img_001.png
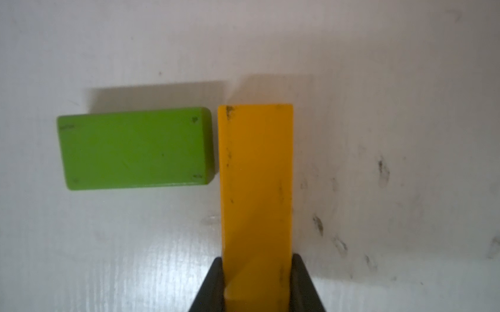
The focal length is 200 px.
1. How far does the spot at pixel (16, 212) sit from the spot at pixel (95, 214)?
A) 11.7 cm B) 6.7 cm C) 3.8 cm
C
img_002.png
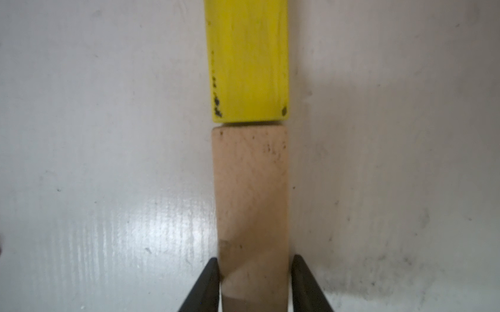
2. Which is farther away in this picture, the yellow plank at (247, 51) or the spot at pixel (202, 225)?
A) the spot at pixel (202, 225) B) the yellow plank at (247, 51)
A
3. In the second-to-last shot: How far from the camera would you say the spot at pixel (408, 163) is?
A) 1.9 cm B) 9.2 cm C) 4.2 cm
B
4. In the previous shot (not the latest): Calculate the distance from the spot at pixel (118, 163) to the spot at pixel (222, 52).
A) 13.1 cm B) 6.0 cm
B
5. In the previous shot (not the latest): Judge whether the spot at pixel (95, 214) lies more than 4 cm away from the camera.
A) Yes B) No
A
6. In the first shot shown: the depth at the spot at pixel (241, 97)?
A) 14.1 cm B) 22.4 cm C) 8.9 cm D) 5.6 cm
C
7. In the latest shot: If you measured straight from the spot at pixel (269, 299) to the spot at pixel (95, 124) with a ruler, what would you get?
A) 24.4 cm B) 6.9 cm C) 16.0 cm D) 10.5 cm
D
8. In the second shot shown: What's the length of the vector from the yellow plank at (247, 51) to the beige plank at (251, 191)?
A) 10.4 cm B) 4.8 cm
B
